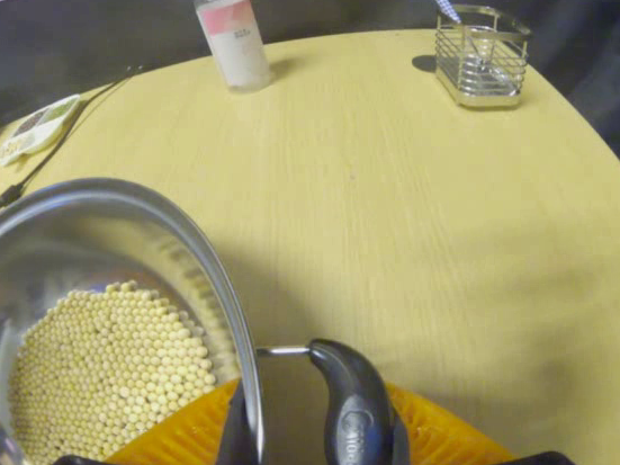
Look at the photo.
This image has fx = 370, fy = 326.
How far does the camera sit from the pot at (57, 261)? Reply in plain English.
About 21.6 cm.
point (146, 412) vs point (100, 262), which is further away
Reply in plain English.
Point (100, 262), it's more distant.
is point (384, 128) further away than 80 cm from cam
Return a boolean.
false
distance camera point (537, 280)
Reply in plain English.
It's about 20.0 cm away.
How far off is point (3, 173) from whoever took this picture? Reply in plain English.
It's 43.6 cm away.
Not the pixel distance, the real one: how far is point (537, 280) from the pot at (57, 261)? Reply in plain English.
Looks like 32.8 cm.
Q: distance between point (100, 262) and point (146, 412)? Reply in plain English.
About 11.7 cm, straight-line.
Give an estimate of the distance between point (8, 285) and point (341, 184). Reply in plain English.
Just about 28.1 cm.
